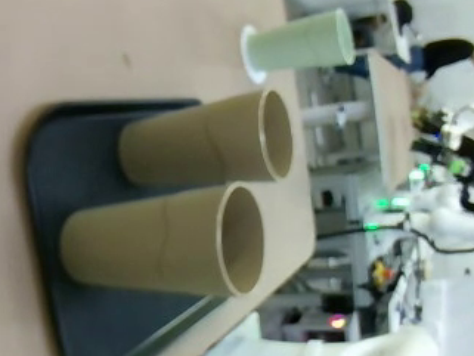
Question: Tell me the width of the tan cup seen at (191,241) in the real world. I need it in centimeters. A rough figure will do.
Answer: 7 centimeters.

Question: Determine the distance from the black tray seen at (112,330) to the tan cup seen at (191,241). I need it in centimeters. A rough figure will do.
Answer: 18 centimeters.

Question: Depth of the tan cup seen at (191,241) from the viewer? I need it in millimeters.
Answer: 372 millimeters.

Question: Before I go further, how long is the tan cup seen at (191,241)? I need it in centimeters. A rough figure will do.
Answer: 17 centimeters.

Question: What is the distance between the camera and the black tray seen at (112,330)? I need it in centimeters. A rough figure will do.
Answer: 51 centimeters.

